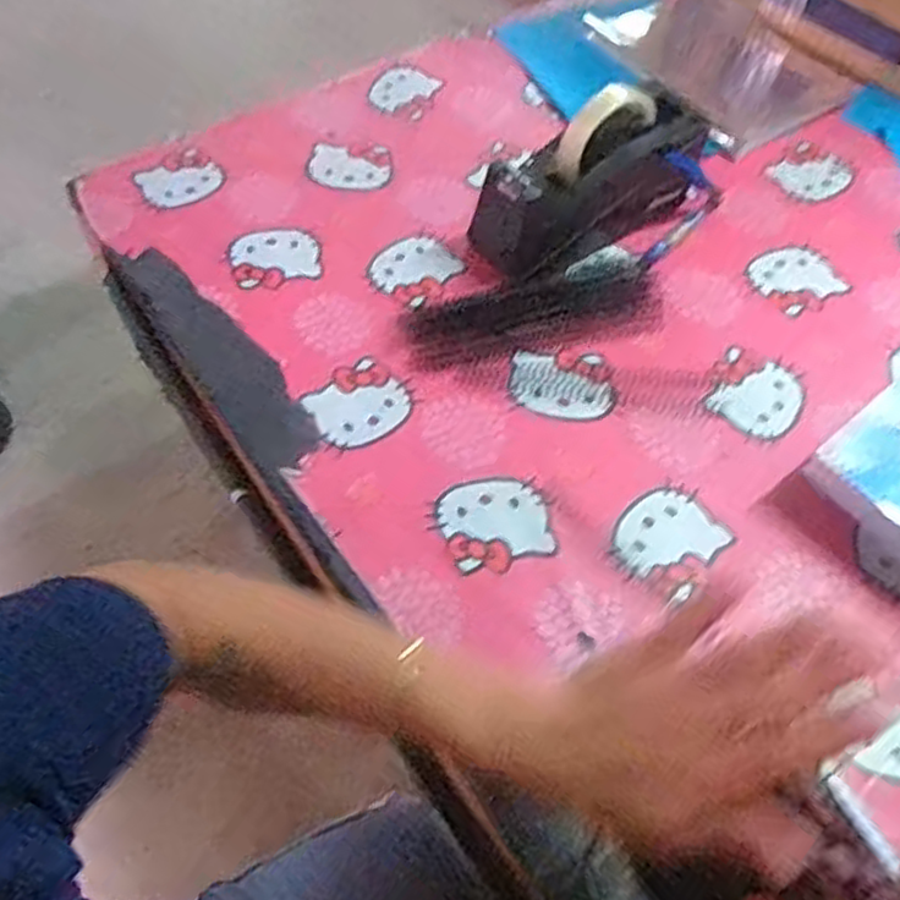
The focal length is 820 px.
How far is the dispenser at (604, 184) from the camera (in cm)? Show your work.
Edges: (481, 257), (695, 112)
Actual span ≈ 21.9 cm
Apparent span = √((695 - 481)² + (257 - 112)²) = 258 px
Distance = focal length × actual span / apparent span = 820 × 21.9 / 258 = 69.6 cm
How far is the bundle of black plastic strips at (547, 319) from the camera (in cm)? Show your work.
Edges: (408, 342), (660, 295)
Actual span ≈ 21.1 cm
Apparent span = √((660 - 408)² + (342 - 295)²) = 256 px
Distance = focal length × actual span / apparent span = 820 × 21.1 / 256 = 67.6 cm
